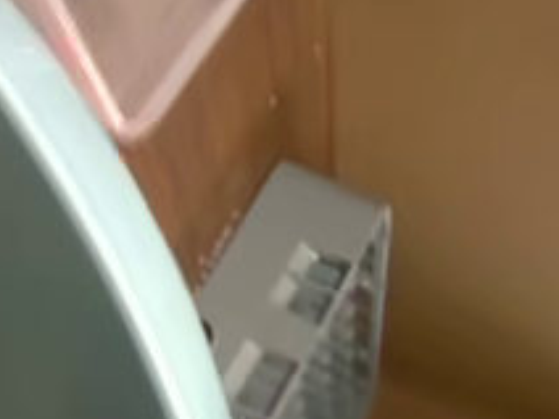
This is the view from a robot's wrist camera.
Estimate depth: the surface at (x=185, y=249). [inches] 24.4 in
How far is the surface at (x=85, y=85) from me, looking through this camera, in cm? 24.7 cm
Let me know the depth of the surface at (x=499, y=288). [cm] 93.5 cm
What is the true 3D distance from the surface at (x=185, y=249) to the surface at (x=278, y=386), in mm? 123 mm
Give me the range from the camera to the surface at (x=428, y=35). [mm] 690 mm
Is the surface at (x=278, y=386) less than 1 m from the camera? Yes
